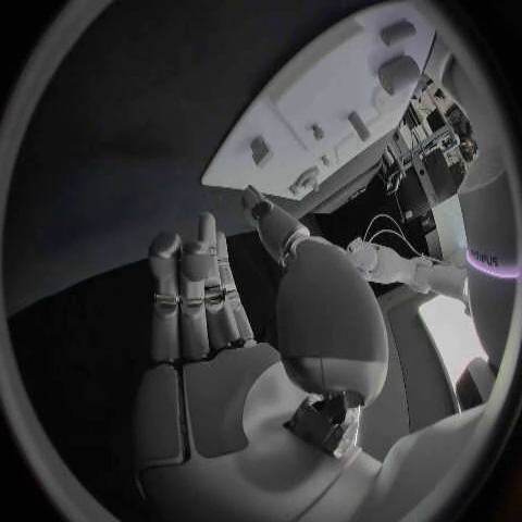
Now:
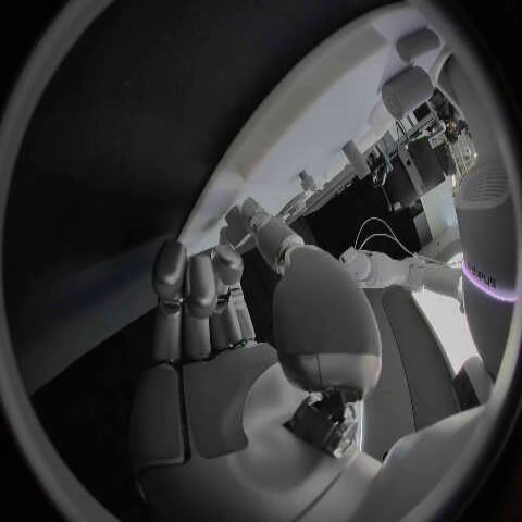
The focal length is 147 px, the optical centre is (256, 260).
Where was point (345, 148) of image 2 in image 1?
[351, 117]
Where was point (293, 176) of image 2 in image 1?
[308, 128]
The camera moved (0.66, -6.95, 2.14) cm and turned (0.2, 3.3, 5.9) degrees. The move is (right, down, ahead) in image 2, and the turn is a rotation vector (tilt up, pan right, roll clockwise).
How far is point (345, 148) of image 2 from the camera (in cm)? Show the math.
Match in image 1: (351, 117)
Lens distortion: too large to triangulate
Depth by eye: about 13.1 cm
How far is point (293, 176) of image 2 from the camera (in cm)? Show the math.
Match in image 1: (308, 128)
Lens distortion: too large to triangulate
Depth by eye: about 12.5 cm
